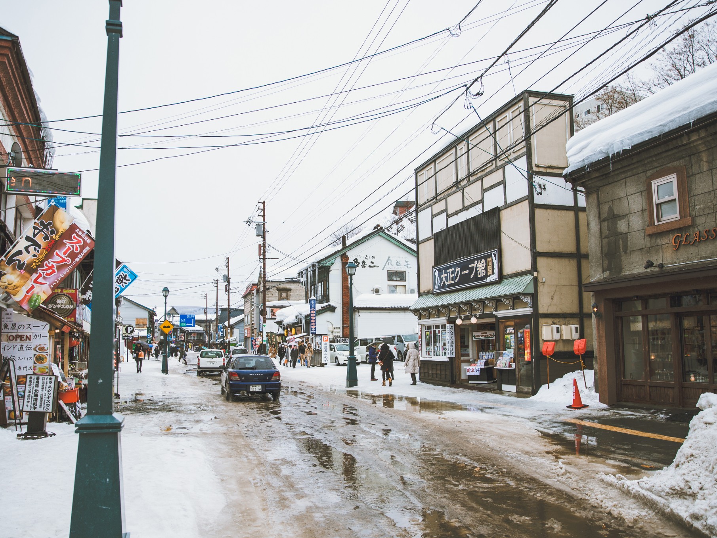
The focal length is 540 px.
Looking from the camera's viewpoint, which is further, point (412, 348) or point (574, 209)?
point (412, 348)

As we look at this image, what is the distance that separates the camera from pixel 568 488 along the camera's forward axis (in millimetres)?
7270

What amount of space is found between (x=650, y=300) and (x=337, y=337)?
34692 millimetres

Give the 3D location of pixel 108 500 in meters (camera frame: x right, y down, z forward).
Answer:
(-2.10, 1.94, 4.60)

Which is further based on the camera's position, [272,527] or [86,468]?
[272,527]

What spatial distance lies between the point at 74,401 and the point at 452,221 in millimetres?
16497

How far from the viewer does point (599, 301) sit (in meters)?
15.6

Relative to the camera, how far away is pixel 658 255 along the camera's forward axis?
13.8m

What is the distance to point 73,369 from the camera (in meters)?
22.1

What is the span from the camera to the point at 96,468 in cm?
464

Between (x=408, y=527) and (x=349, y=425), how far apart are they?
6995 millimetres

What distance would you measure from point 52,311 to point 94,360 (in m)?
9.99

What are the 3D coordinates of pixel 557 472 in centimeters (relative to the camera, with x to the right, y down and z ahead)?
(300, 306, 812)

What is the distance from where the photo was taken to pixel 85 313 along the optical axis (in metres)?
24.1

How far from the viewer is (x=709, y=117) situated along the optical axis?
40.2ft

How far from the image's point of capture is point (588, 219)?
16.2m

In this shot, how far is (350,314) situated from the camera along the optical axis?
23.5 meters

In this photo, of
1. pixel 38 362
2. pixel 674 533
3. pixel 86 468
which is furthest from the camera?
pixel 38 362

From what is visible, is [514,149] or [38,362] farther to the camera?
[514,149]

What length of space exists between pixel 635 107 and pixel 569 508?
12449mm

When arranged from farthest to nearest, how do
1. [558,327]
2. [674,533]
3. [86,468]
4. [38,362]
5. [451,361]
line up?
[451,361]
[558,327]
[38,362]
[674,533]
[86,468]

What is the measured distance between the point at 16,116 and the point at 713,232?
59.5ft

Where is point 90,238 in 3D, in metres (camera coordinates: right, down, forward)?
(-6.17, -0.70, 12.62)
